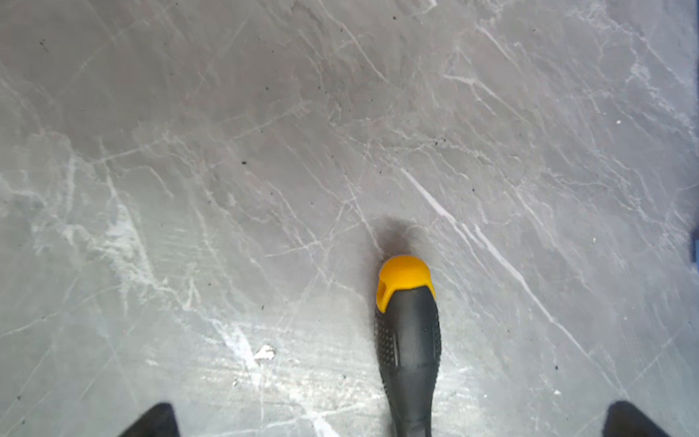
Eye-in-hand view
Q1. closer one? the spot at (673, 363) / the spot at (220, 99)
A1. the spot at (220, 99)

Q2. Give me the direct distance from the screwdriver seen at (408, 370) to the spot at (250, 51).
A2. 5.2 inches

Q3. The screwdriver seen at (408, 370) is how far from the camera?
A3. 6.8 inches

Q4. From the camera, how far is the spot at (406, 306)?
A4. 6.6 inches

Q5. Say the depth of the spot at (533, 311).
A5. 7.9 inches

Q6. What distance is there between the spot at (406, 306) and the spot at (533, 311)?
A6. 2.8 inches

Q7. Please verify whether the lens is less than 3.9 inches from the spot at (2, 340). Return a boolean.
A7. false

